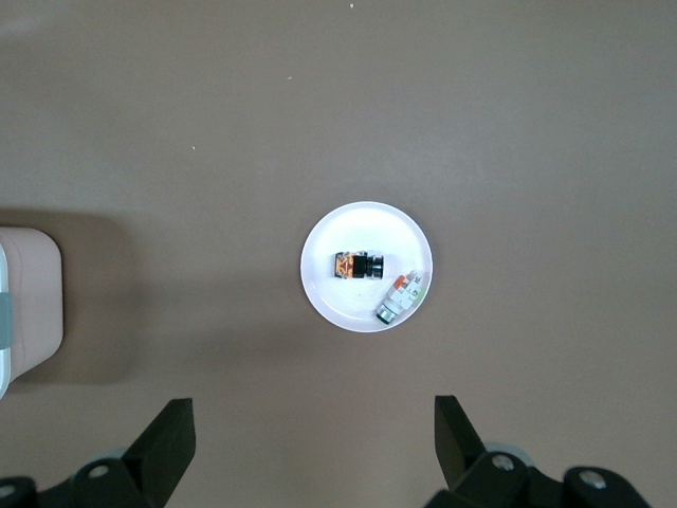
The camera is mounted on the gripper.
Say the depth of the point at x=101, y=115. Reply in plain English. It's 577 mm away.
The point at x=321, y=405 is how far from the switch near x=400, y=296? Reply in plain English. Estimated: 208 mm.
Estimate how far from the lens the switch near x=400, y=296 is. Reply in plain English. The depth is 561 mm.
How far is the point at x=94, y=412 from me, looking through this camera? Reply in plain English. Looks like 618 mm.
Guess how far the point at x=321, y=405 is from the lens. Reply in plain English. Looks like 611 mm.
